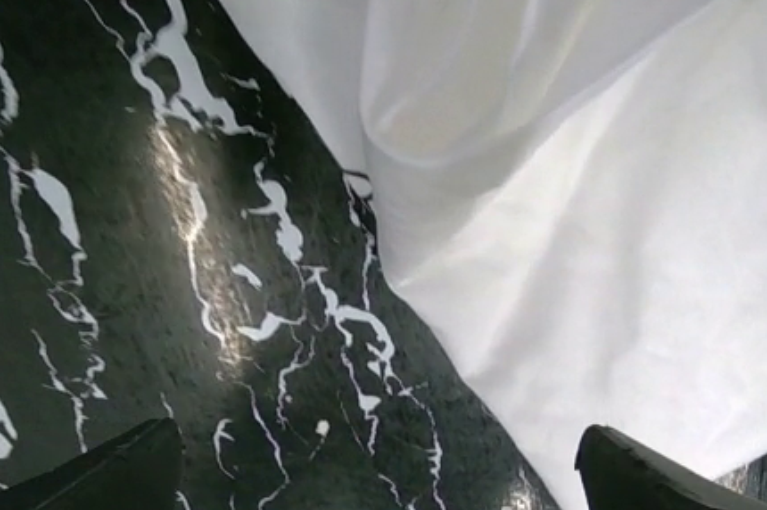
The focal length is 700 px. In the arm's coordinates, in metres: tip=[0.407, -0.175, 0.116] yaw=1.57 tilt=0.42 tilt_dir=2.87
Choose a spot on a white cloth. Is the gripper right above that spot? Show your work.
White cloth: pixel (660, 157)
Spot straight below the gripper: (350, 269)
Gap right in the image ≈ 0.099 m
Gap up in the image ≈ 0.040 m
Image right, in the arm's axes = (cos(yaw), sin(yaw)) = (cos(1.57), sin(1.57)) = (0.001, 1.000)
Image up, in the arm's axes = (-sin(yaw), cos(yaw)) = (-1.000, 0.001)
Move = gap right × image right + gap up × image up = 0.099 × (0.001, 1.000) + 0.040 × (-1.000, 0.001) = (-0.040, 0.099) m
Goal = tip + move = (0.407, -0.175) + (-0.040, 0.099) = (0.367, -0.076) m
Distance to move = √((-0.040)² + 0.099²) = 0.107 m
Lined up (within 0.02 m)? 0.107 ≥ 0.02, so no
